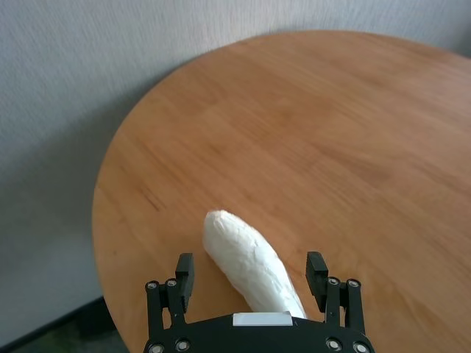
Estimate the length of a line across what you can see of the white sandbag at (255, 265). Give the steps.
Real span ≈ 4.4 cm
Edge pixels: (232, 284), (274, 251)
Apparent span = sqrt((274 - 232)^2 + (284 - 251)^2) = 53 px
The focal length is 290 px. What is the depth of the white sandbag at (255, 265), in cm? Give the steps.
Distance from the camera = focal length * real span / apparent span = 290 * 4.4 / 53 = 24.1 cm
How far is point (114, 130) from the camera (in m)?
0.521
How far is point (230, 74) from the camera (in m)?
0.458
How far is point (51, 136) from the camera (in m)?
0.472
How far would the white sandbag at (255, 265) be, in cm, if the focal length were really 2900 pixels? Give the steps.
Distance from the camera = focal length * real span / apparent span = 2900 * 4.4 / 53 = 240.8 cm
